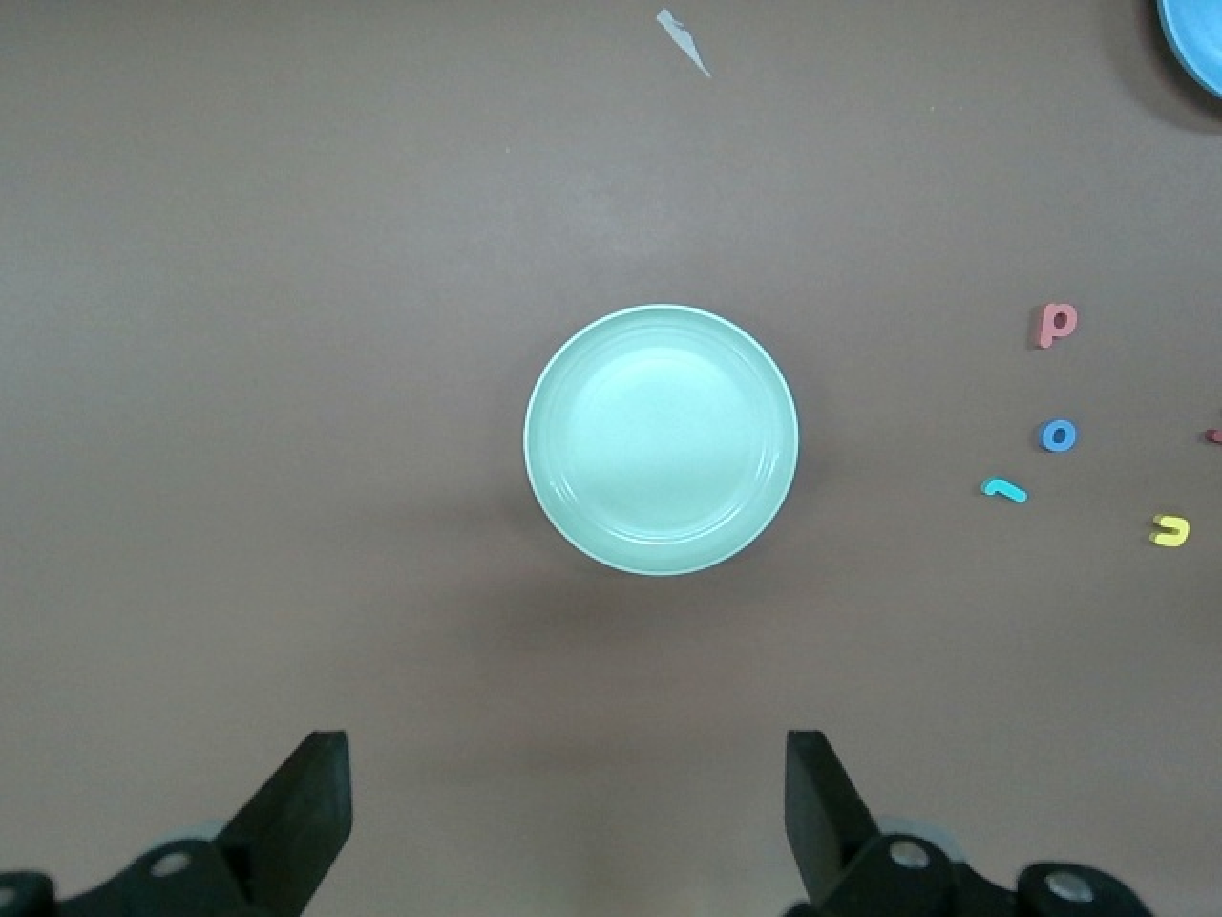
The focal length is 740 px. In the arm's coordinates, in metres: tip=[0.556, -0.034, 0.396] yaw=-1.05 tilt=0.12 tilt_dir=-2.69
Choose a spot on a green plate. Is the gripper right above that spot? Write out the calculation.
Green plate: at (659, 438)
Going straight down, the gripper lands at: (607, 441)
Gap right in the picture ≈ 0.039 m
Gap up in the picture ≈ 0.001 m
Picture right, in the arm's axes = (cos(yaw), sin(yaw)) = (cos(-1.05), sin(-1.05)) = (0.498, -0.867)
Picture up, in the arm's axes = (-sin(yaw), cos(yaw)) = (0.867, 0.498)
Move = gap right × picture right + gap up × picture up = 0.039 × (0.498, -0.867) + 0.001 × (0.867, 0.498) = (0.020, -0.033) m
Goal = tip + move = (0.556, -0.034) + (0.020, -0.033) = (0.576, -0.067) m
Distance to move = √(0.020² + (-0.033)²) = 0.039 m
Lined up (within 0.02 m)? 0.039 ≥ 0.02, so no
